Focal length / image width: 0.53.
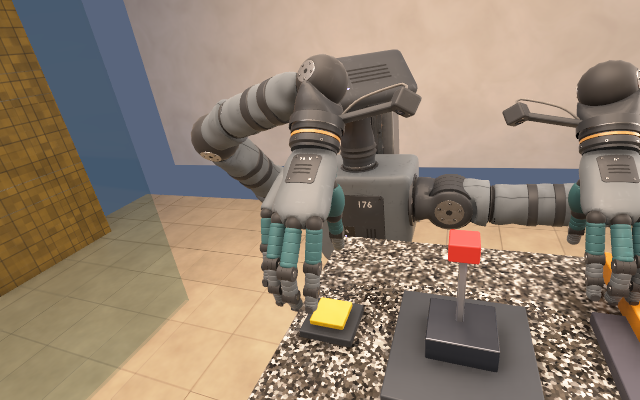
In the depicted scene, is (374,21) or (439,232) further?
(374,21)

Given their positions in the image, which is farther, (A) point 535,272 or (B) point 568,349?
(A) point 535,272

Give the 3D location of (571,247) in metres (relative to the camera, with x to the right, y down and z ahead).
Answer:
(1.385, 0.262, 1.893)

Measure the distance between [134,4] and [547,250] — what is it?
168.91 inches

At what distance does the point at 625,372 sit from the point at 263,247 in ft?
1.22

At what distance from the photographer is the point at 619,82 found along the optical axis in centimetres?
40.4

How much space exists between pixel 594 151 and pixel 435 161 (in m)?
2.88

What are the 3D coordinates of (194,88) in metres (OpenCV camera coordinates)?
(-1.377, -1.224, 3.773)

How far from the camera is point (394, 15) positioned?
2791mm

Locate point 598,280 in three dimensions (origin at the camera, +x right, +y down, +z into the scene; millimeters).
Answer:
(308, 89, 381)

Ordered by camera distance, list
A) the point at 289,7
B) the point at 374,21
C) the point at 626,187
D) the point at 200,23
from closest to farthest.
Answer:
1. the point at 626,187
2. the point at 374,21
3. the point at 289,7
4. the point at 200,23

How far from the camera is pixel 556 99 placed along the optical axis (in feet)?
8.69

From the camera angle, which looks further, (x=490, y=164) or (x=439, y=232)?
(x=490, y=164)

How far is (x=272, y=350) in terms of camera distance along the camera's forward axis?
4.926 feet

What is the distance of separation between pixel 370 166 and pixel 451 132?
2.59 meters

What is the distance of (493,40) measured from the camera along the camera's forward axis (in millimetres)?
2629

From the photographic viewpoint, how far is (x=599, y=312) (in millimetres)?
415

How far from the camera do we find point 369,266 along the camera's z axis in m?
0.55

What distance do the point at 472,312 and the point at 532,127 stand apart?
295.4 cm

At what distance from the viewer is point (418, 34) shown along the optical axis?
278.9cm

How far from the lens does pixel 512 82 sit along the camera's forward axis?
2.70 meters

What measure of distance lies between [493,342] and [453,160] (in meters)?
3.01

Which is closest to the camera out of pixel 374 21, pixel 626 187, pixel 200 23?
pixel 626 187
